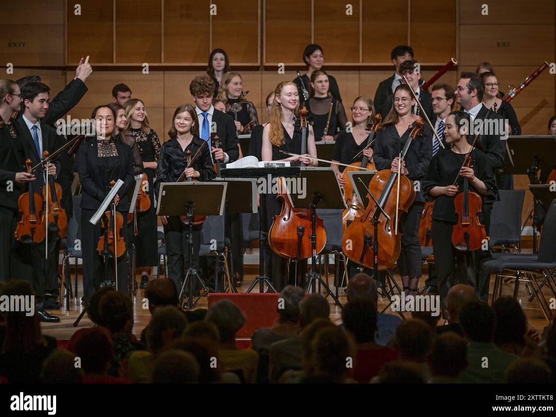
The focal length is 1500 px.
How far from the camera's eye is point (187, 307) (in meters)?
10.2

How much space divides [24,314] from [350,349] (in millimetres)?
1479

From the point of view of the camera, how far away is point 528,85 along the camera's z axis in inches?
689

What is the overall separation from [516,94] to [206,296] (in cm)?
496

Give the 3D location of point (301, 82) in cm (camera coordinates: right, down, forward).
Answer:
(23, -119, 1410)

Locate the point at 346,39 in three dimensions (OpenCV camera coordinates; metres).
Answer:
(0.83, -2.05, 18.14)

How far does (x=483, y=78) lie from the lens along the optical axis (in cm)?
1349

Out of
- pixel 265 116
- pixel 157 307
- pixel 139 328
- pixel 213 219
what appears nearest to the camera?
pixel 157 307

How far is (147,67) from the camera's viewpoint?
1678 cm

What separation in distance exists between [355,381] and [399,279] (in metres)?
7.99

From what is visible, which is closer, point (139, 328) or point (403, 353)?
point (403, 353)

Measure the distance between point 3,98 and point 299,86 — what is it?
5.04 m

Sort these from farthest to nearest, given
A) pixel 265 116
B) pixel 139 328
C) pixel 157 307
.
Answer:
1. pixel 265 116
2. pixel 139 328
3. pixel 157 307

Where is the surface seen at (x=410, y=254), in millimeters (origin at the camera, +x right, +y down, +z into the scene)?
(924, 325, 10474)

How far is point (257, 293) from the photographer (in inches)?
296

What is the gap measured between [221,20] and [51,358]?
13.2m

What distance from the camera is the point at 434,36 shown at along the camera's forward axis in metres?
18.0

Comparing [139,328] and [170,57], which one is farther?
[170,57]

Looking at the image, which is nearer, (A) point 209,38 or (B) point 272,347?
(B) point 272,347

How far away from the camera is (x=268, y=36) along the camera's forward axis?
714 inches

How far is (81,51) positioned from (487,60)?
15.8ft

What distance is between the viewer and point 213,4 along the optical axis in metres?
17.8

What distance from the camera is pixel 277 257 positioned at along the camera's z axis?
33.6 feet
